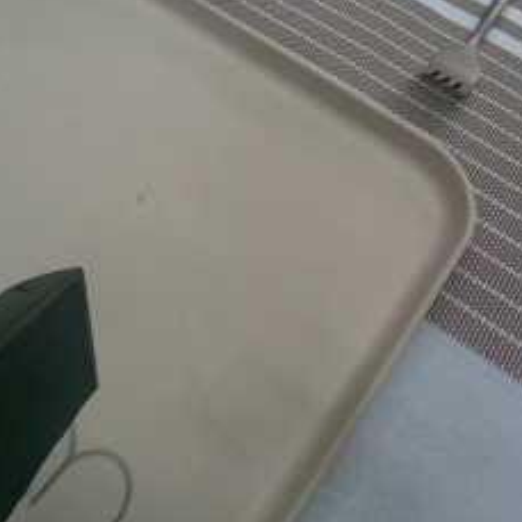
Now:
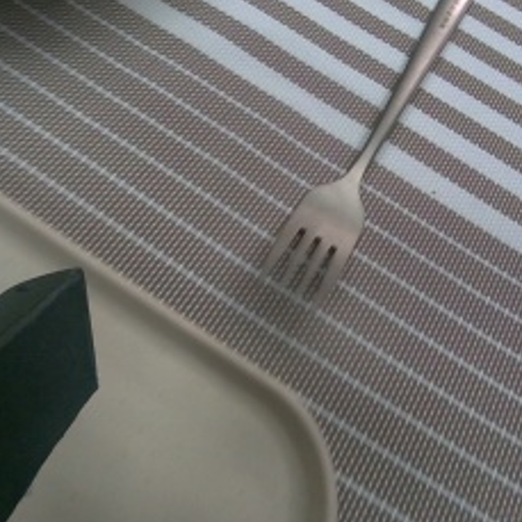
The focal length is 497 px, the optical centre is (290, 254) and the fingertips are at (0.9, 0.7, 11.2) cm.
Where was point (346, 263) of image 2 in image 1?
[469, 93]
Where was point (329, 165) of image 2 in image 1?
[452, 39]
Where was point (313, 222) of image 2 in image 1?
[444, 70]
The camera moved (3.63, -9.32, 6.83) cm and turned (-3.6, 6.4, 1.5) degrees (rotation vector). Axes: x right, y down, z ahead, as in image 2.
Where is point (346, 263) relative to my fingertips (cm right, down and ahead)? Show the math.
In image 1: (469, 93)
Lens distortion: small
Without the rotation = (469, 93) rotated by (3.6, -6.4, -1.5) degrees = (407, 60)
Disparity in y = 60 - 263 = -203 px
Pixels from centre = 60 - 254 = -194 px
Depth = (focal length * move down - pixels from centre * move ahead) / disparity = (497 * (-9.32) - (-194) * 6.83) / (-203) = (-4632.04 - (-1325.02)) / (-203) = -3307.02 / (-203) = 16.3 cm
Right of the camera = (x - centre x) * depth / focal length = (346 - 290) * 16.3 / 497 = 1.8 cm
Down from the camera = (y - centre y) * depth / focal length = (263 - 254) * 16.3 / 497 = 0.3 cm
From the fingertips = (right, down, depth) - fingertips = (1.8, 0.3, 16.3) - (0.9, 0.7, 11.2) = (0.9, -0.4, 5.1) cm
Between the fingers? no
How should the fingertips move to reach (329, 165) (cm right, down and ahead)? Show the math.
In image 1: (452, 39)
Lens distortion: small
Without the rotation = (452, 39) rotated by (3.6, -6.4, -1.5) degrees = (390, 4)
Disparity in y = 4 - 165 = -161 px
Pixels from centre = 4 - 254 = -250 px
Depth = (focal length * move down - pixels from centre * move ahead) / disparity = (497 * (-9.32) - (-250) * 6.83) / (-161) = (-4632.04 - (-1707.5)) / (-161) = -2924.54 / (-161) = 18.2 cm
Right of the camera = (x - centre x) * depth / focal length = (329 - 290) * 18.2 / 497 = 1.4 cm
Down from the camera = (y - centre y) * depth / focal length = (165 - 254) * 18.2 / 497 = -3.3 cm
From the fingertips = (right, down, depth) - fingertips = (1.4, -3.3, 18.2) - (0.9, 0.7, 11.2) = (0.5, -4.0, 7.0) cm
Between the fingers? no
